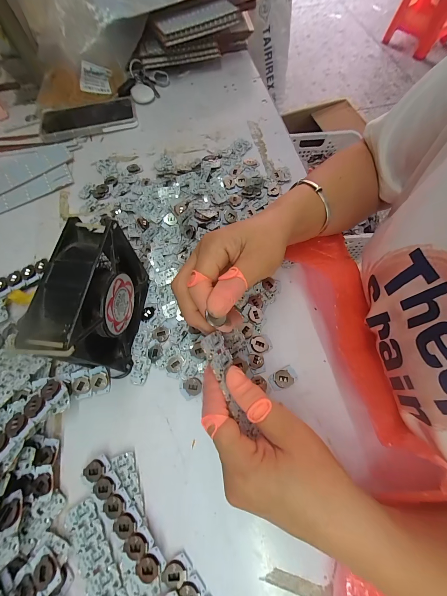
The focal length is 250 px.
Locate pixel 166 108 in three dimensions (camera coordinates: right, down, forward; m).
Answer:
(-0.104, -0.349, 0.452)

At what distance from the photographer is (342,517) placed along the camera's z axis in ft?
0.49

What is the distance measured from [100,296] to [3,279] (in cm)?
20.6

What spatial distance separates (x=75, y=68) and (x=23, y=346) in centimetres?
53.8

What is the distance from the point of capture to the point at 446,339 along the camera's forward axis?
16.4 centimetres

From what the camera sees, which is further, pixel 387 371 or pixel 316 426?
pixel 316 426

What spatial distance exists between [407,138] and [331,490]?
0.33 m

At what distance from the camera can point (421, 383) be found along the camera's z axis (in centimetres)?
17.9

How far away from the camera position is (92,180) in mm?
383

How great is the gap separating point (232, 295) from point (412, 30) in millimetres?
2839

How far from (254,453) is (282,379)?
11.1 cm

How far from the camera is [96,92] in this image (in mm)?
451

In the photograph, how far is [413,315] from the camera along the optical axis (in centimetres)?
18.9

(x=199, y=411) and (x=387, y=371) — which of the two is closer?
(x=387, y=371)

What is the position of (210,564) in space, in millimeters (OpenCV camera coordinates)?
(-11, 230, 212)

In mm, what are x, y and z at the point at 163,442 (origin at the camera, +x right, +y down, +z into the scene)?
(-61, 147, 249)

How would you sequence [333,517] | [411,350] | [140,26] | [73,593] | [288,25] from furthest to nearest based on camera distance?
[288,25] → [140,26] → [73,593] → [411,350] → [333,517]

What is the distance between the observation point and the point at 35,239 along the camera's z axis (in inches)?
13.77

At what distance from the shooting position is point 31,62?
1.493 ft

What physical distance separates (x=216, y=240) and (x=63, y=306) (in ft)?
0.43

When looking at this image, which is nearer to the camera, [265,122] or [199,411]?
[199,411]

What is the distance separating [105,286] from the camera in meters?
0.22

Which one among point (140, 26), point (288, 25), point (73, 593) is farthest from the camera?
point (288, 25)
